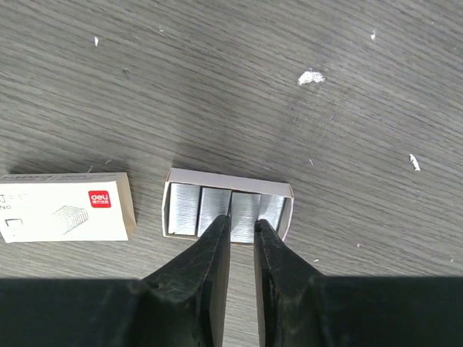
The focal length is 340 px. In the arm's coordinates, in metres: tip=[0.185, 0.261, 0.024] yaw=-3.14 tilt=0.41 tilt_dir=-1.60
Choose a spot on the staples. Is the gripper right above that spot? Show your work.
Staples: pixel (184, 209)
Spot straight below the gripper: (240, 218)
Gap right in the image ≈ -0.025 m
Gap up in the image ≈ 0.006 m
Image right, in the arm's axes = (cos(yaw), sin(yaw)) = (cos(-3.14), sin(-3.14)) = (-1.000, -0.002)
Image up, in the arm's axes = (-sin(yaw), cos(yaw)) = (0.002, -1.000)
Move = gap right · image right + gap up · image up = -0.025 · (-1.000, -0.002) + 0.006 · (0.002, -1.000) = (0.025, -0.006) m
New position = tip + move = (0.185, 0.261) + (0.025, -0.006) = (0.210, 0.255) m
Length of the move = √(0.025² + (-0.006)²) = 0.026 m
Lined up (within 0.02 m)? 0.026 ≥ 0.02, so no
